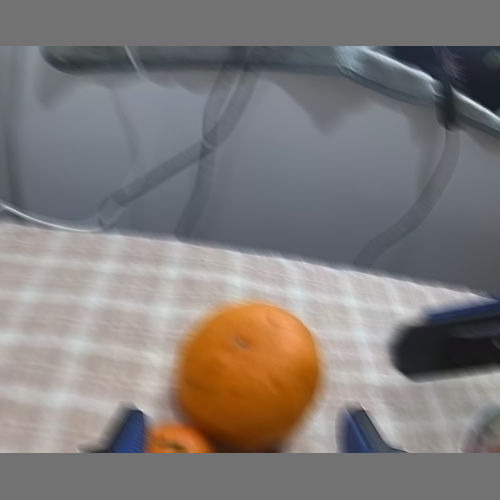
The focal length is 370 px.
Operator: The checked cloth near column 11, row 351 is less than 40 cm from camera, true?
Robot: Yes.
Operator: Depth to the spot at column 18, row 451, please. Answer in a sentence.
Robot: From where the picture was taken, the spot at column 18, row 451 is about 13.3 cm away.
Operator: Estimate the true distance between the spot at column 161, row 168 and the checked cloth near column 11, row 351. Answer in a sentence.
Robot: The 3D distance between the spot at column 161, row 168 and the checked cloth near column 11, row 351 comes to 28.9 cm.
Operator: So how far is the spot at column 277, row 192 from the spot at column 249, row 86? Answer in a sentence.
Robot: The actual distance between the spot at column 277, row 192 and the spot at column 249, row 86 is close to 13.6 cm.
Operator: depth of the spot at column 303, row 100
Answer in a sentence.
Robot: In camera coordinates, the spot at column 303, row 100 has a depth of 38.8 cm.
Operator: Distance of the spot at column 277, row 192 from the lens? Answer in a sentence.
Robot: The depth of the spot at column 277, row 192 is 45.2 cm.
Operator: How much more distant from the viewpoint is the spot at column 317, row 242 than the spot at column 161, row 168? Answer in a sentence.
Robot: Seen from the camera, the spot at column 317, row 242 lies further off than the spot at column 161, row 168 by about 7.7 cm.
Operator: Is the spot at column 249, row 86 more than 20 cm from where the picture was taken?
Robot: Yes.
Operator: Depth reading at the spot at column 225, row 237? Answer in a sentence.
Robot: The z-distance from the camera to the spot at column 225, row 237 is 48.5 cm.
